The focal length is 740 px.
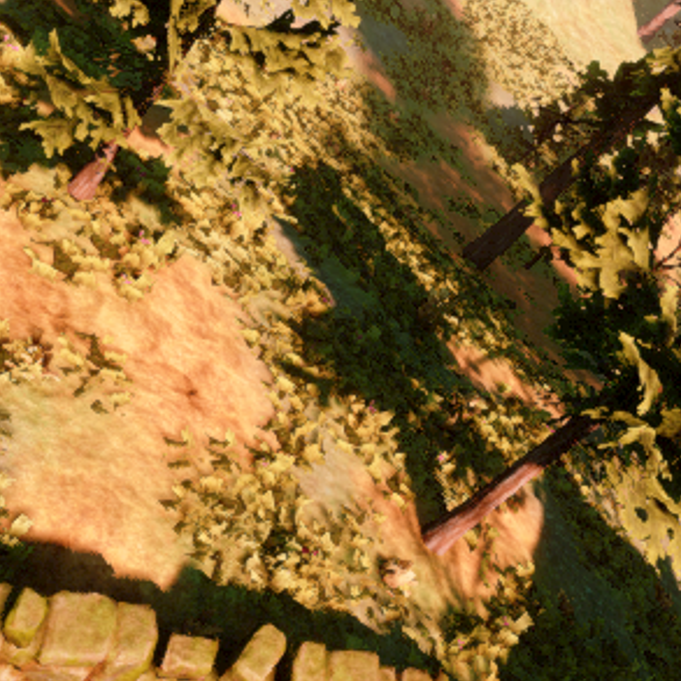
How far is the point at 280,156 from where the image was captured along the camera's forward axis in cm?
1370

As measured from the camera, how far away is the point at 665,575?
13.1 meters

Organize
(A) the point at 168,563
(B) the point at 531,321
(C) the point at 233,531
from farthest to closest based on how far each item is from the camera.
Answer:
1. (B) the point at 531,321
2. (C) the point at 233,531
3. (A) the point at 168,563

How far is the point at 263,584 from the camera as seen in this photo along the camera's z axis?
24.1 feet

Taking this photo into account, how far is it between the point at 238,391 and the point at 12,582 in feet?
11.9

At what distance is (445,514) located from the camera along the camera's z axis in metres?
9.40

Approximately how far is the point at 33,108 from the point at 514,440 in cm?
883

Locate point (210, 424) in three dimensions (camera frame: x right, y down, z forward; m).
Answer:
(-1.42, 0.95, 8.51)

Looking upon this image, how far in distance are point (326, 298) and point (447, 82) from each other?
718 inches

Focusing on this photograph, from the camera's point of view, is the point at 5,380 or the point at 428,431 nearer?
the point at 5,380

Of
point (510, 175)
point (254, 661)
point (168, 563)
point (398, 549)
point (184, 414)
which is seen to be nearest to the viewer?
point (254, 661)

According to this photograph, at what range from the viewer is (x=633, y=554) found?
1258 cm

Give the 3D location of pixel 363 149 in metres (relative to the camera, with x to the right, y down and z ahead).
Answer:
(0.71, -5.04, 19.85)

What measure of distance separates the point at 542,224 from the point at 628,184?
100 centimetres

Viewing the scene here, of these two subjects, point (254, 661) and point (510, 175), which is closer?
point (254, 661)

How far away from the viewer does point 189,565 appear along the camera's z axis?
705 centimetres

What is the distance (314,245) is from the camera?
1245 cm

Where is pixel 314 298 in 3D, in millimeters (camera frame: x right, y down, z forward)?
(-328, -618, 11251)

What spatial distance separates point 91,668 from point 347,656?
6.50ft

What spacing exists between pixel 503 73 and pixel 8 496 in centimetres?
2790

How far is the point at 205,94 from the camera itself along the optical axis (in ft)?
46.4

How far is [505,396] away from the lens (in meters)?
13.8

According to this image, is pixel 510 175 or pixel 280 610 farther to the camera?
pixel 510 175
